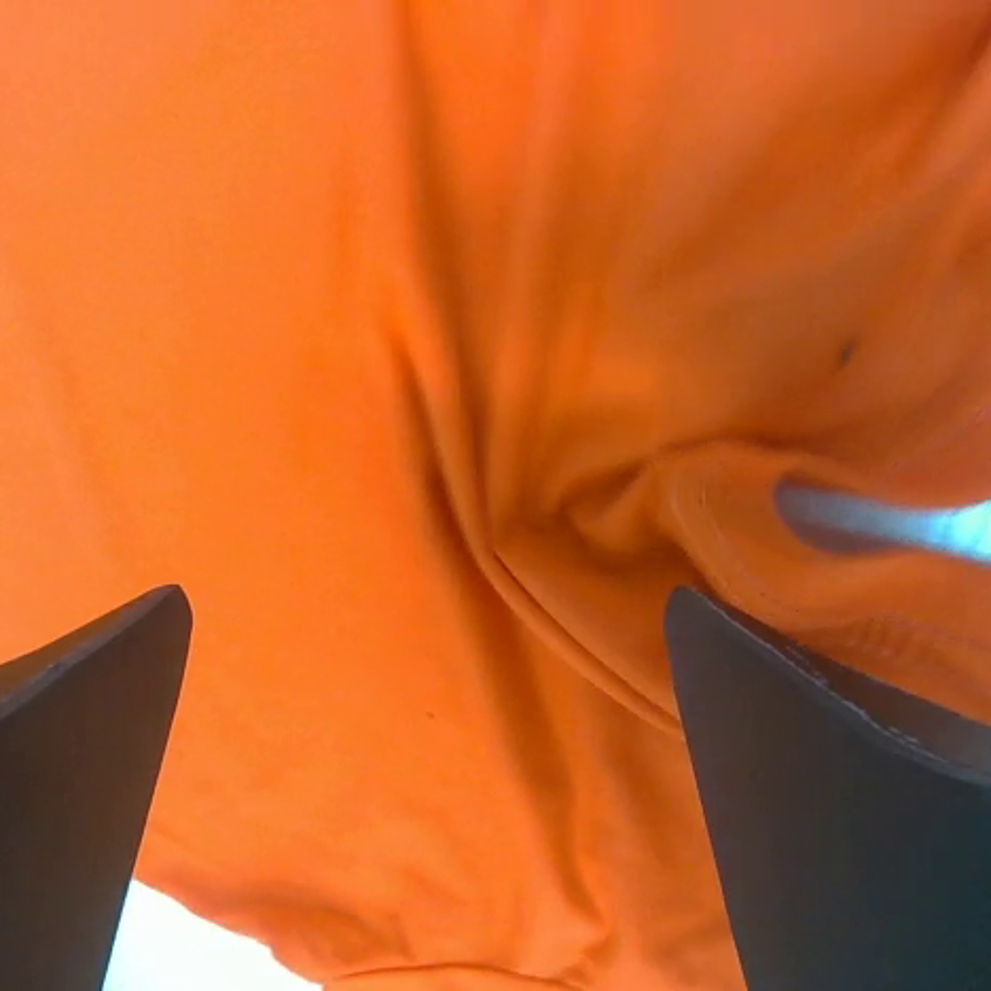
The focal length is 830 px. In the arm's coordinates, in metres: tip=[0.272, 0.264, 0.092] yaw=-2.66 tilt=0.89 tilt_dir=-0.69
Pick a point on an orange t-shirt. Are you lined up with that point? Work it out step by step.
Orange t-shirt: pixel (422, 333)
Going straight down, the gripper lands at: (547, 564)
Error right in the picture ≈ -0.040 m
Error up in the picture ≈ 0.064 m
Picture right, in the arm's axes = (cos(yaw), sin(yaw)) = (cos(-2.66), sin(-2.66)) = (-0.886, -0.463)
Picture up, in the arm's axes = (-sin(yaw), cos(yaw)) = (0.463, -0.886)
Move = error right × picture right + error up × picture up = -0.040 × (-0.886, -0.463) + 0.064 × (0.463, -0.886) = (0.065, -0.038) m
New position = tip + move = (0.272, 0.264) + (0.065, -0.038) = (0.337, 0.226) m
Distance to move = √(0.065² + (-0.038)²) = 0.075 m
Lined up (within 0.02 m)? 0.075 ≥ 0.02, so no
